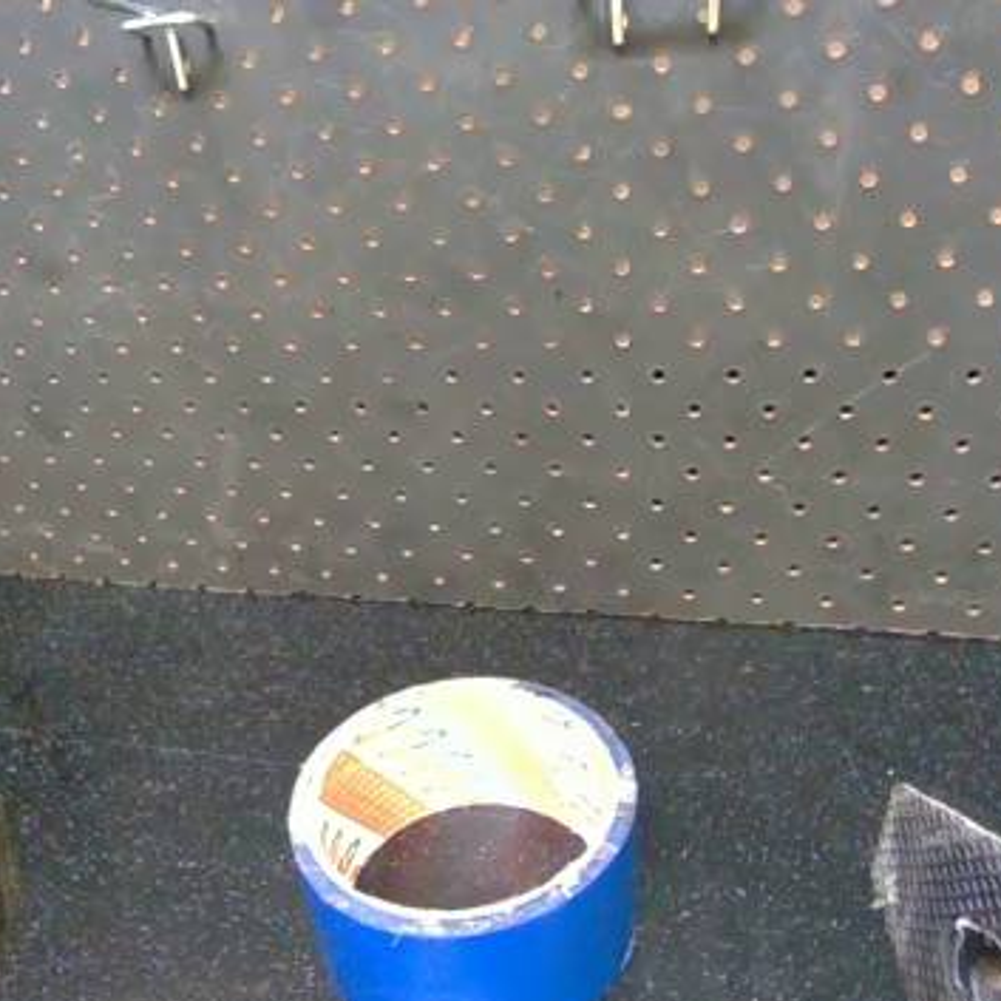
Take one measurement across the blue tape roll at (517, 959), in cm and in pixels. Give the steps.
Physical size ≈ 8.4 cm
Opposite edges: (296, 849), (633, 849)
Apparent size = 633 - 296 = 337 px
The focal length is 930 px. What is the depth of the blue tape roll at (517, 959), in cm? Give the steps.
Distance = focal length × physical size / apparent size = 930 × 8.4 / 337 = 23.2 cm
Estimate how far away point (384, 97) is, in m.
0.33
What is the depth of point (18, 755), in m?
0.36
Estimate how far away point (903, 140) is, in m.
0.29
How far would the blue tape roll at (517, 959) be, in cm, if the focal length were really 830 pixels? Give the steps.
Distance = focal length × physical size / apparent size = 830 × 8.4 / 337 = 20.7 cm
